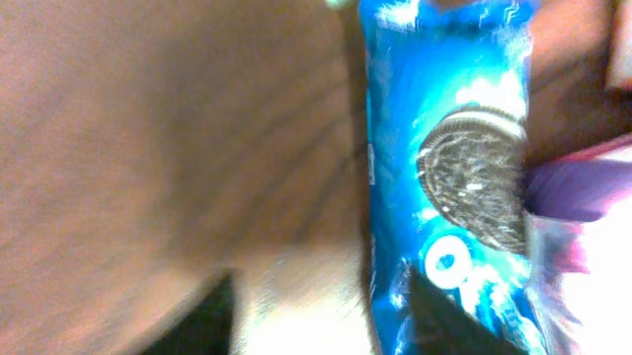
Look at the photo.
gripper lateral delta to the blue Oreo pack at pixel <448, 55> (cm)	right 4.7
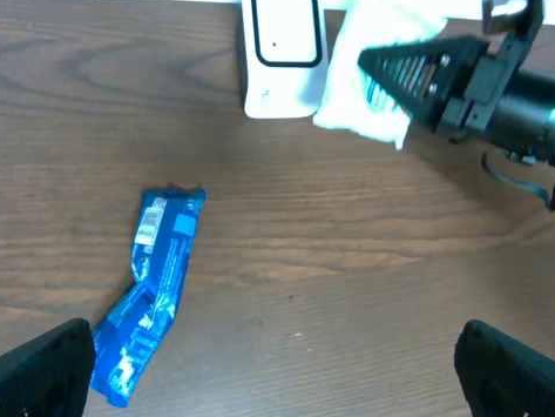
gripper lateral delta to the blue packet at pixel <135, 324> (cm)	left 11.1
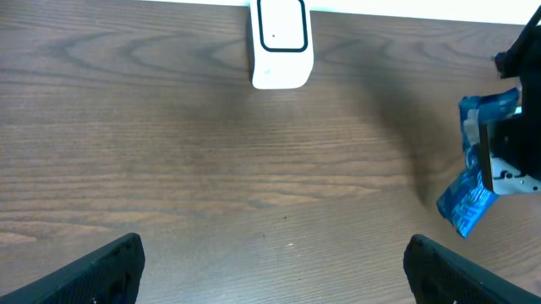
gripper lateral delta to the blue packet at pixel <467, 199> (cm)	right 23.4
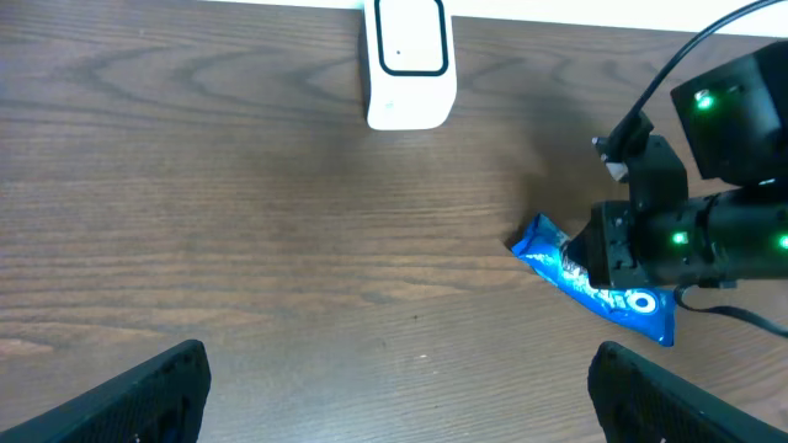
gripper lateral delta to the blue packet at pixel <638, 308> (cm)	right 23.9
